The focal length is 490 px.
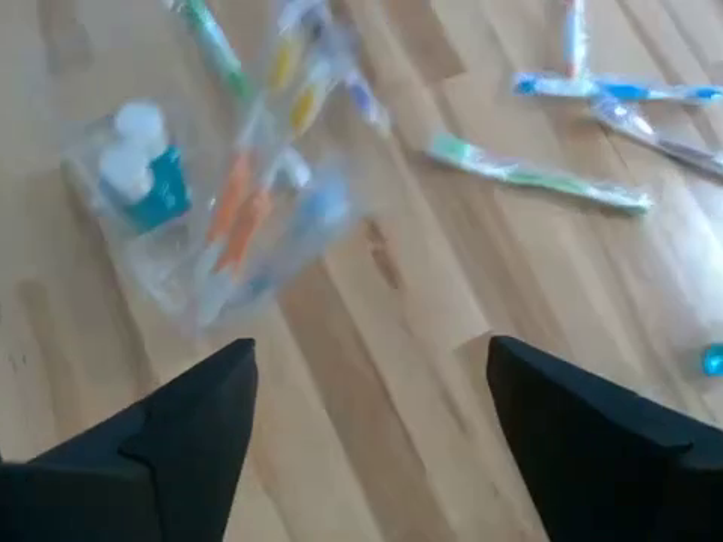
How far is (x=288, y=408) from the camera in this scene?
307mm

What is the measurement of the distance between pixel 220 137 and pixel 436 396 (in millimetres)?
235

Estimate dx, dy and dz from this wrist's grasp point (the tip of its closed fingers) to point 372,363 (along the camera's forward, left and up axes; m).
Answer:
(0.217, -0.003, -0.044)

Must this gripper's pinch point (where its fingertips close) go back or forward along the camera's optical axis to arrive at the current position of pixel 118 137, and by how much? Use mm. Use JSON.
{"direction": "forward", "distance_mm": 120}

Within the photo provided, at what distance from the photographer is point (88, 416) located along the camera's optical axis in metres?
0.277

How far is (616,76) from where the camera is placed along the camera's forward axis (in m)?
0.440

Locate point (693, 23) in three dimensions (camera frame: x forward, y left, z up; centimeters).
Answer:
(48.0, -32.0, 23.9)

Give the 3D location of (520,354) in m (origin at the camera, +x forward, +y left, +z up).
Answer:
(0.095, -0.030, -0.016)

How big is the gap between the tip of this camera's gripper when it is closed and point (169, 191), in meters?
0.190

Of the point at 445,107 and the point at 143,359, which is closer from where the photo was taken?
the point at 143,359

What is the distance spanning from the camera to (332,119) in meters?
0.363

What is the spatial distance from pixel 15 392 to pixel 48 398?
0.019m

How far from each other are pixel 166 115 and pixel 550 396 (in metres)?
0.329

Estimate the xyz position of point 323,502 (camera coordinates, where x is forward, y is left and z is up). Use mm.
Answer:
(298, 24, -143)

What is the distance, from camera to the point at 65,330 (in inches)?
11.20

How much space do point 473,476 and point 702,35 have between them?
1.537ft

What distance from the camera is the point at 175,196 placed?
0.864ft

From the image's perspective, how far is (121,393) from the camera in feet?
0.933

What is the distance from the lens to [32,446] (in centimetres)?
26.6

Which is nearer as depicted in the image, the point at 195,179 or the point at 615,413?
the point at 615,413

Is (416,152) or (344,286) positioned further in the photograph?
(416,152)

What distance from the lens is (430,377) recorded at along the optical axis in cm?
33.4

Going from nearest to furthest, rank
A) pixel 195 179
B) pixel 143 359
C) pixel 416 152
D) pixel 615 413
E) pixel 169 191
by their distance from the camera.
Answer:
pixel 615 413 < pixel 169 191 < pixel 143 359 < pixel 195 179 < pixel 416 152

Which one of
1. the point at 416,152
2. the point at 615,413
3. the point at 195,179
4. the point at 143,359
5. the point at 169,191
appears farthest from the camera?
the point at 416,152

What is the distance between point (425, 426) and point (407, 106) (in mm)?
240

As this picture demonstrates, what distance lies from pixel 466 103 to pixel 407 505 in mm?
303

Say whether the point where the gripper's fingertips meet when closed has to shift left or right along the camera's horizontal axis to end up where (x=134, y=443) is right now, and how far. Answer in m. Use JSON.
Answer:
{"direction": "left", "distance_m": 0.033}
